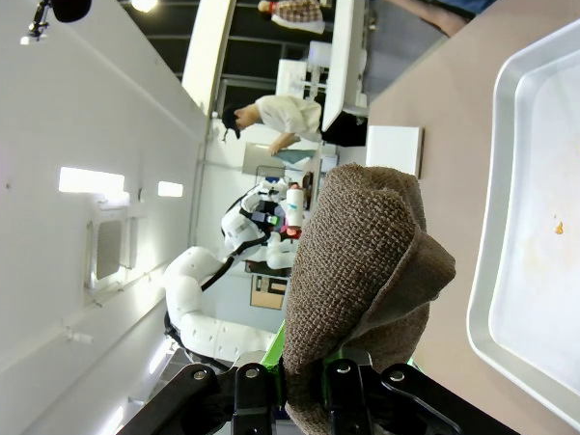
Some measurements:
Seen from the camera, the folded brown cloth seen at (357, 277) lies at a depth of 0.10 metres.
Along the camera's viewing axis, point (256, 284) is 3.27 metres out.
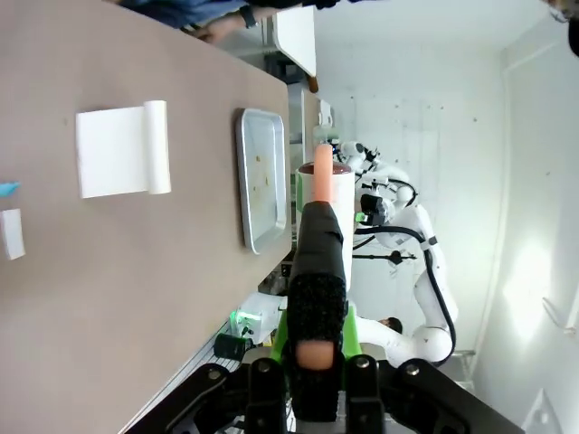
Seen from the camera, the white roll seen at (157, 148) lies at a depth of 0.35 metres.
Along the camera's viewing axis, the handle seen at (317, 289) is 0.11 metres out.
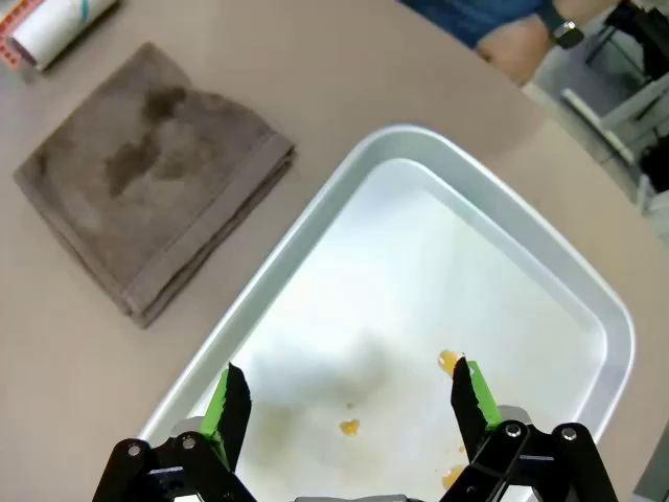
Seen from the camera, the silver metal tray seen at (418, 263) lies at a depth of 0.26 metres.
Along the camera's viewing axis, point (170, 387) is 0.23 metres out.
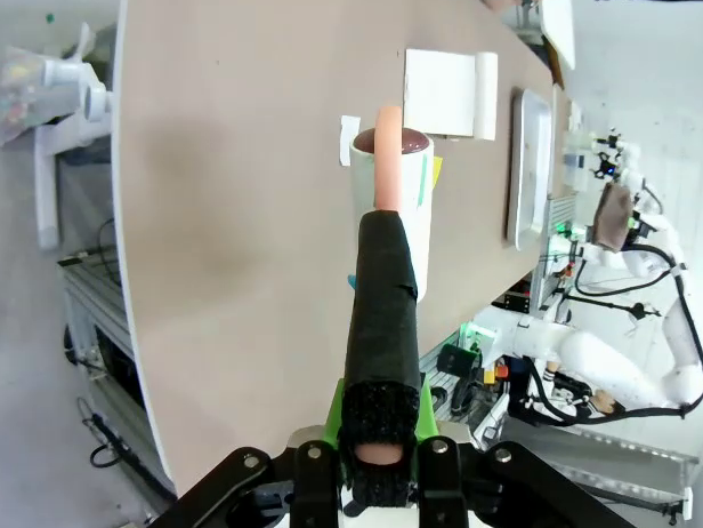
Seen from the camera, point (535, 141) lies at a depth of 0.98 metres.
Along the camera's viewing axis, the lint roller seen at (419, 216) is 0.20 metres out.
